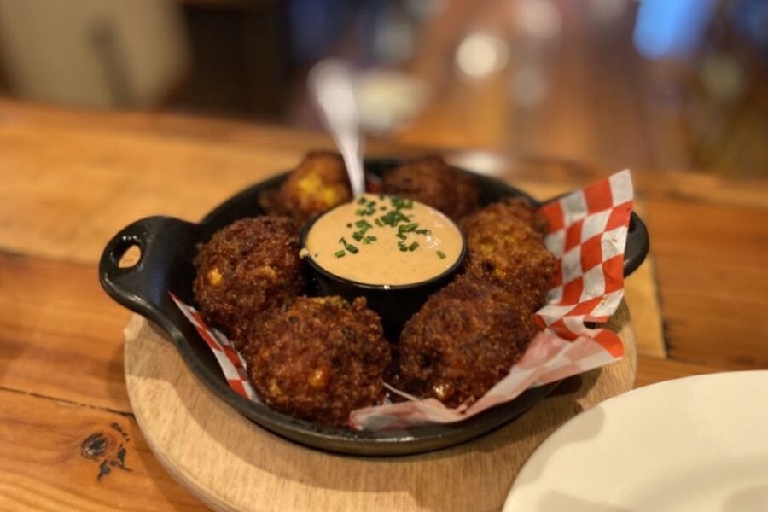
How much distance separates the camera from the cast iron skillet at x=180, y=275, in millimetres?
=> 411
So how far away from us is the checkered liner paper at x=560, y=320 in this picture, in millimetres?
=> 390
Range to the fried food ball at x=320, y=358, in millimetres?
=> 359
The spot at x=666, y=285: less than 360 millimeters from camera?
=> no
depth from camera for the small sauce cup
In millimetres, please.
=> 390
